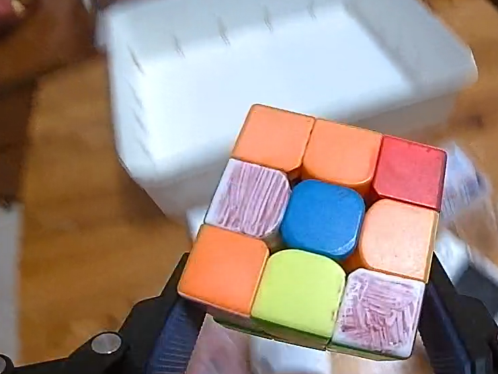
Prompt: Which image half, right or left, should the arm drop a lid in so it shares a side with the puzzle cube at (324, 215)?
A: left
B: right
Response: B

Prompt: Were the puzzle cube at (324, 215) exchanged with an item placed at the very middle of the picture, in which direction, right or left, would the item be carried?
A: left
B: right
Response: B

